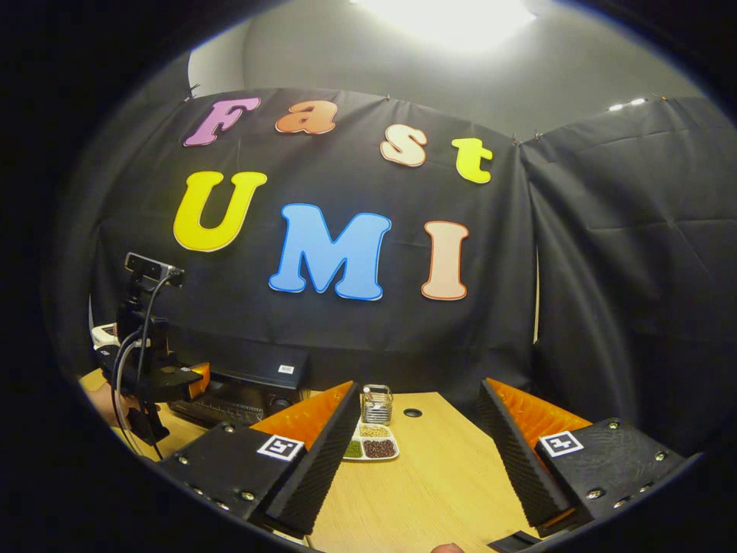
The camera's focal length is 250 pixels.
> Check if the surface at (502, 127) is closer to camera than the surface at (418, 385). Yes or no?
no
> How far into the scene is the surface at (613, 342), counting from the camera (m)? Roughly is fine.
0.49
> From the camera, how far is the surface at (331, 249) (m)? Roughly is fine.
0.73
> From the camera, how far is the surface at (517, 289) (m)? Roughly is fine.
0.81
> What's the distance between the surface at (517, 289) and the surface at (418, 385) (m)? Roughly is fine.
0.55
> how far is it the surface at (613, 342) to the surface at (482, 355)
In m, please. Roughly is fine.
0.51
